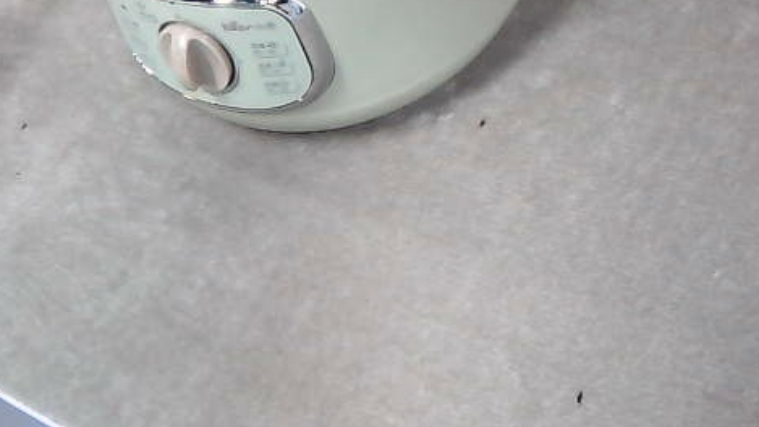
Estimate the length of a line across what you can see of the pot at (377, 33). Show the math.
Actual size ≈ 19.6 cm
Opposite edges: (122, 35), (496, 35)
Size in the image = 496 - 122 = 374 px
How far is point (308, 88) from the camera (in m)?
0.354
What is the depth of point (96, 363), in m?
0.397
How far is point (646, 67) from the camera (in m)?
0.392
